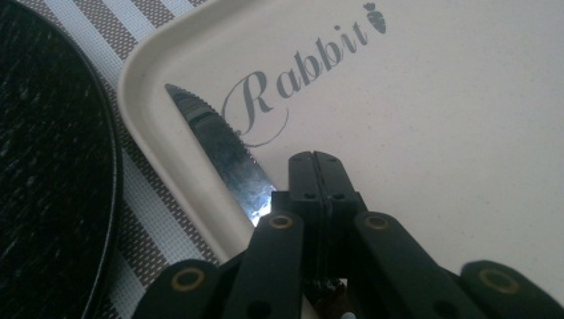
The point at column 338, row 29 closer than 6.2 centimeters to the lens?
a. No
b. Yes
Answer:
a.
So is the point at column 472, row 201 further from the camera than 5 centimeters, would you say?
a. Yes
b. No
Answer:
a.
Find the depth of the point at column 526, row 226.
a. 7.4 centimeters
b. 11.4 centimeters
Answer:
b.
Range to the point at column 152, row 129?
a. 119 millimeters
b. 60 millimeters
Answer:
a.
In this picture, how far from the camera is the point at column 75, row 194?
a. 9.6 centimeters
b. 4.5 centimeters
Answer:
a.
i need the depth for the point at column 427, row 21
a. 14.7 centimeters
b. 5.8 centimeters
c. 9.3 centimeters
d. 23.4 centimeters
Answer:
a.
